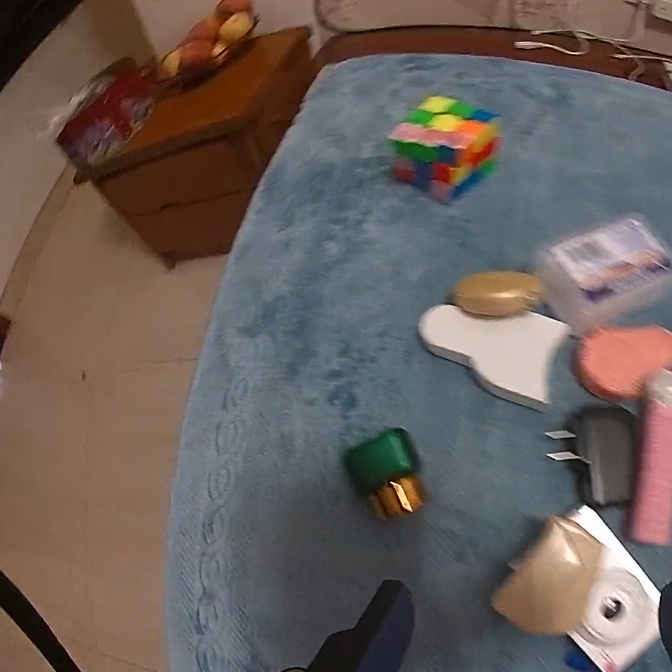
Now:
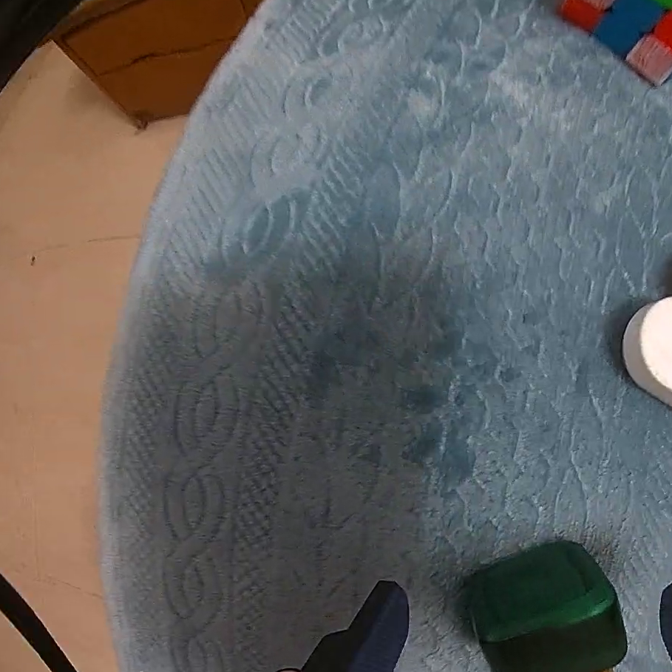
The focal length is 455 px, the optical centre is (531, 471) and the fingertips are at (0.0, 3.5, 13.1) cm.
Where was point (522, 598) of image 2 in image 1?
[365, 443]
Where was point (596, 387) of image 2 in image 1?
[416, 359]
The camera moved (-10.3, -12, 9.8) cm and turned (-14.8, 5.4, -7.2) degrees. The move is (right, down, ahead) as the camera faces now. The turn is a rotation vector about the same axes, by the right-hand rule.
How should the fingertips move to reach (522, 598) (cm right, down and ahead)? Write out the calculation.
Same point in image 1: (365, 443)
Lens distortion: small
Without the rotation = (365, 443) rotated by (14.8, -5.4, 7.2) degrees = (316, 290)
Shift in y = 290 − 598 = -308 px
Pixels from centre = 290 − 471 = -181 px
Depth = (focal length × move down − pixels from centre × move ahead) / shift = (455 × (-12) − (-181) × 9.8) / (-308) = (-5460 − (-1773.8)) / (-308) = -3686.2 / (-308) = 12.0 cm
Right of the camera = (x − centre x) × depth / focal length = (522 − 531) × 12.0 / 455 = -0.2 cm
Down from the camera = (y − centre y) × depth / focal length = (598 − 471) × 12.0 / 455 = 3.3 cm
From the fingertips = (right, down, depth) − fingertips = (-0.2, 3.3, 12.0) − (0.0, 3.5, 13.1) = (-0.2, -0.2, -1.1) cm
Between the fingers? yes
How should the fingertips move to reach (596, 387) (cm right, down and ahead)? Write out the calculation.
Same point in image 1: (416, 359)
Lens distortion: small
Without the rotation = (416, 359) rotated by (14.8, -5.4, 7.2) degrees = (378, 198)
Shift in x = 378 − 596 = -218 px
Pixels from centre = 378 − 531 = -153 px
Depth = (focal length × move right − pixels from centre × move ahead) / shift = (455 × (-10.3) − (-153) × 9.8) / (-218) = (-4686.5 − (-1499.4)) / (-218) = -3187.1 / (-218) = 14.6 cm
Right of the camera = (x − centre x) × depth / focal length = (596 − 531) × 14.6 / 455 = 2.1 cm
Down from the camera = (y − centre y) × depth / focal length = (387 − 471) × 14.6 / 455 = -2.7 cm
From the fingertips = (right, down, depth) − fingertips = (2.1, -2.7, 14.6) − (0.0, 3.5, 13.1) = (2.1, -6.2, 1.5) cm
Between the fingers? no
